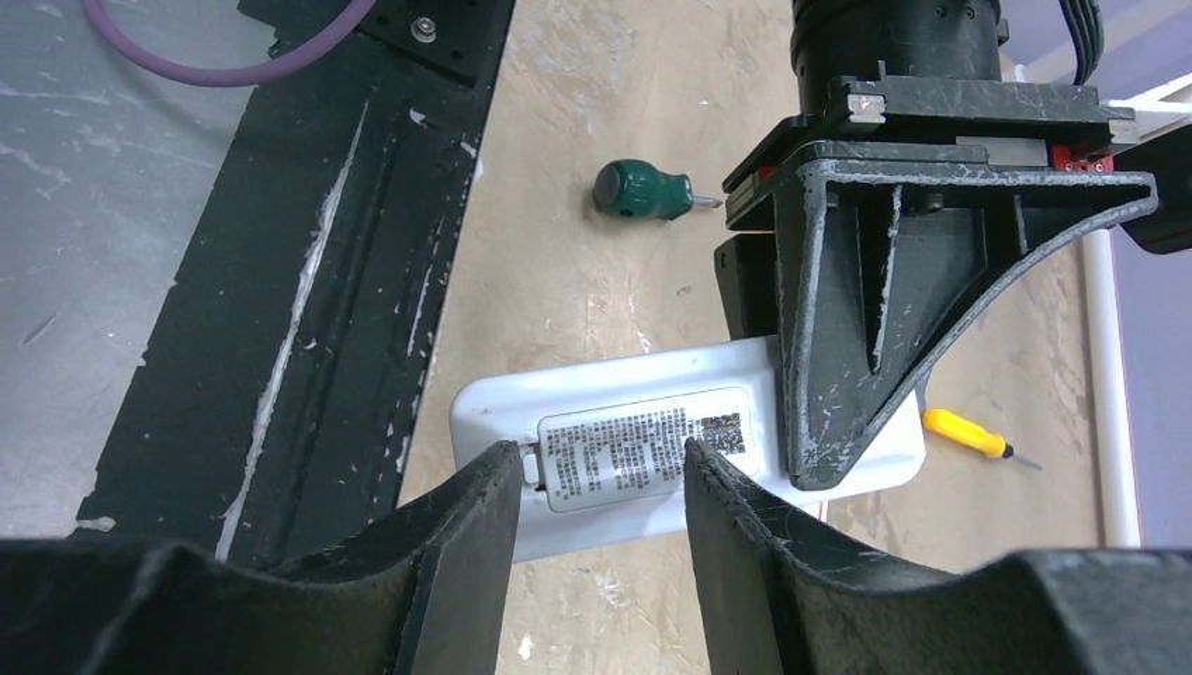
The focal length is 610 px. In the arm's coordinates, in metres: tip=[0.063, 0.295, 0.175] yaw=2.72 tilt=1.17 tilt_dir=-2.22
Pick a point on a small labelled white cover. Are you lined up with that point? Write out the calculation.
Small labelled white cover: at (598, 415)
Spot straight below the gripper: (594, 455)
Offset right in the picture: about 0.000 m
Offset up in the picture: about 0.010 m
Picture right, in the arm's axes = (cos(yaw), sin(yaw)) = (cos(2.72), sin(2.72)) = (-0.912, 0.409)
Picture up, in the arm's axes = (-sin(yaw), cos(yaw)) = (-0.409, -0.912)
Move = offset right * picture right + offset up * picture up = 0.000 * (-0.912, 0.409) + 0.010 * (-0.409, -0.912) = (-0.004, -0.009) m
Goal = tip + move = (0.063, 0.295) + (-0.004, -0.009) = (0.059, 0.286) m
Length of the move = sqrt((-0.004)^2 + (-0.009)^2) = 0.010 m
Lined up (within 0.02 m)? 0.010 < 0.02, so yes
